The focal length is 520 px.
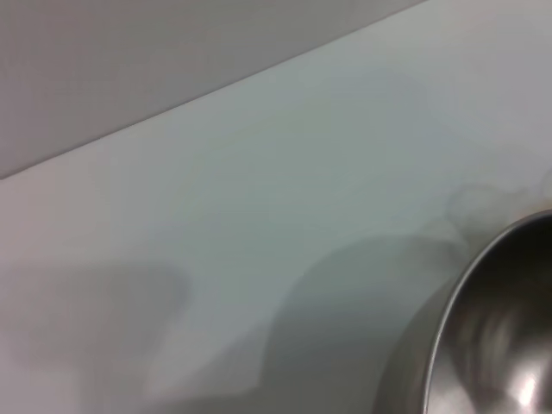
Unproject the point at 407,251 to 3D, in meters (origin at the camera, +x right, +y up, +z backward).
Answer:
(0.084, -0.026, -0.321)

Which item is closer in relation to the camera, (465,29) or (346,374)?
(346,374)

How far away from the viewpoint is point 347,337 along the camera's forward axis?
288 millimetres

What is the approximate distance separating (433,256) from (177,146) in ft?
0.57

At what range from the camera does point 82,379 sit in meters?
0.26

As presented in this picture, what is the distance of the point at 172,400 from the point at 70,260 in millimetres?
93

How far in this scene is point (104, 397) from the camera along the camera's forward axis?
10.02 inches

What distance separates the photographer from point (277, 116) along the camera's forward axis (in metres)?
0.36

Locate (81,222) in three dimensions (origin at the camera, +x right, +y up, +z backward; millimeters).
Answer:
(-106, -8, -297)

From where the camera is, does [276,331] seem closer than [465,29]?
Yes

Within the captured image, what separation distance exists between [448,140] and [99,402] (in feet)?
0.91

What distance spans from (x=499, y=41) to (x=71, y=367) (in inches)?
15.67

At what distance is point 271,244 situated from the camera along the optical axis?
30.9 cm

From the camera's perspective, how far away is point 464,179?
35.6 centimetres

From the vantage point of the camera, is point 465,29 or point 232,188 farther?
point 465,29

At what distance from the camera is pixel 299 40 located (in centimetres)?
37.9

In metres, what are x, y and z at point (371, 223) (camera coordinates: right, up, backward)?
(0.063, -0.009, -0.327)

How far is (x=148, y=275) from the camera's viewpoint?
0.29 m

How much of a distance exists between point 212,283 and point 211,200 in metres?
0.05

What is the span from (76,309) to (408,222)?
201 millimetres

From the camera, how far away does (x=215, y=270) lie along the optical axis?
0.29 m
